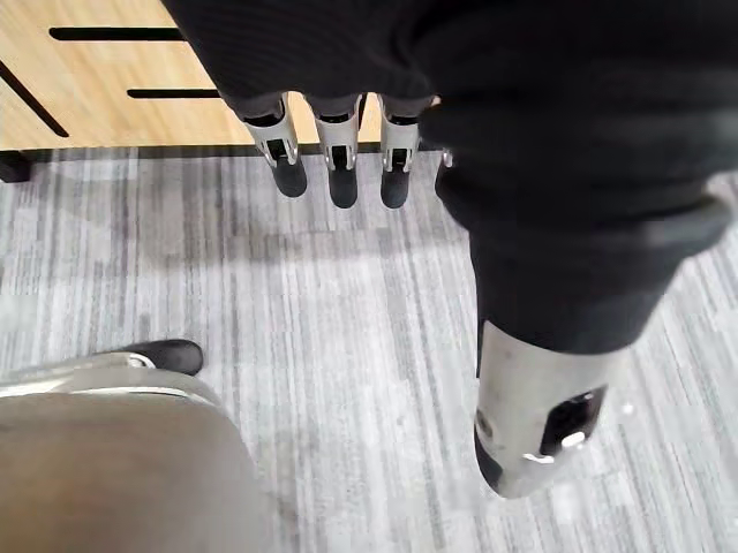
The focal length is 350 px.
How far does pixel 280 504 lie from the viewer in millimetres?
518

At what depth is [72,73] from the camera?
1.268 ft

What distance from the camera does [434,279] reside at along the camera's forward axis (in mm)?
644

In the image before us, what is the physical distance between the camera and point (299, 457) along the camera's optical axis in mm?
535

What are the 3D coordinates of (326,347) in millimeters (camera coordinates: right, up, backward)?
(-86, -100, -581)

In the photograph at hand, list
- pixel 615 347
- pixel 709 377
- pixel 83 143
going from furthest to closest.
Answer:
pixel 709 377 → pixel 83 143 → pixel 615 347

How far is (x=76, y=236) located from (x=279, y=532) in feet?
1.824

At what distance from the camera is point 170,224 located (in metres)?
0.586

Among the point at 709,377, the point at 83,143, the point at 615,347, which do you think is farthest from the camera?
the point at 709,377

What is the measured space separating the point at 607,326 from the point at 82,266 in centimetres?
70.3

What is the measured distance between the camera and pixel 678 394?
2.227 feet

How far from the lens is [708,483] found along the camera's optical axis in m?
0.645

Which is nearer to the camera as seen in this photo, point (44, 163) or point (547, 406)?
point (547, 406)

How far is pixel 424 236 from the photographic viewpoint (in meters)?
0.663

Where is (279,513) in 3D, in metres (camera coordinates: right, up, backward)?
(-0.146, -0.333, -0.514)

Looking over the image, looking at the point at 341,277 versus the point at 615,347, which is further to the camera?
the point at 341,277

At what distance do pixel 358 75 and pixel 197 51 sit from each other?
0.036 metres

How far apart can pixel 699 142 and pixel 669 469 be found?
848 mm

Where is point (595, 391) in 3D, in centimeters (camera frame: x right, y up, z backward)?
(4.3, -2.1, -7.0)

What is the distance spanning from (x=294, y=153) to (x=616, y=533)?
0.791 metres

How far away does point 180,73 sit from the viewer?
40.4cm

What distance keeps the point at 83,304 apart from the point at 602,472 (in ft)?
2.961

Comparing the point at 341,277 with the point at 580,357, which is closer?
the point at 580,357
